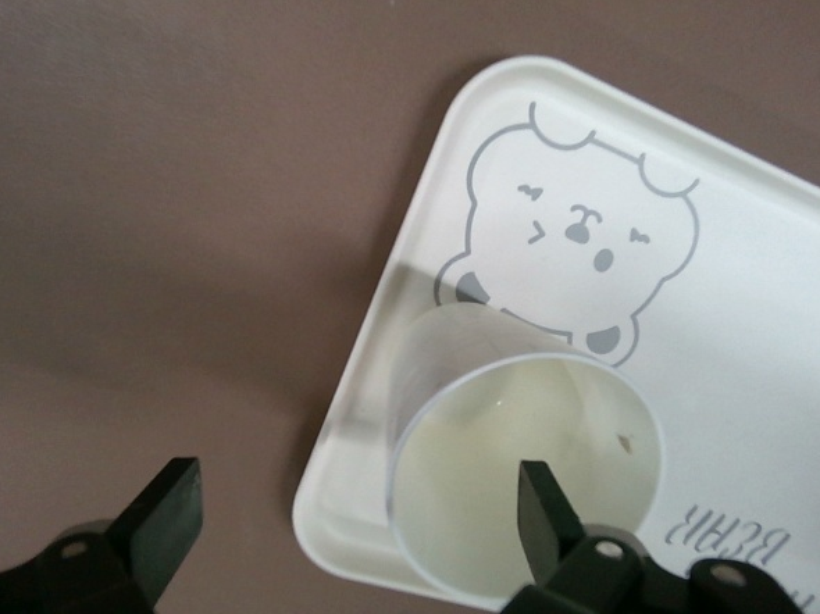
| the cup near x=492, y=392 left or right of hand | right |
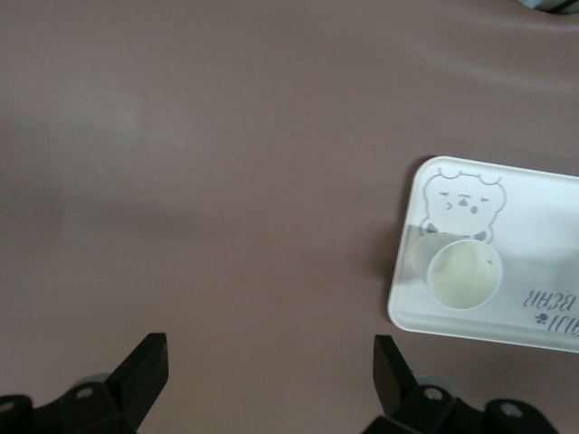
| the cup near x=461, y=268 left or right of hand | right |
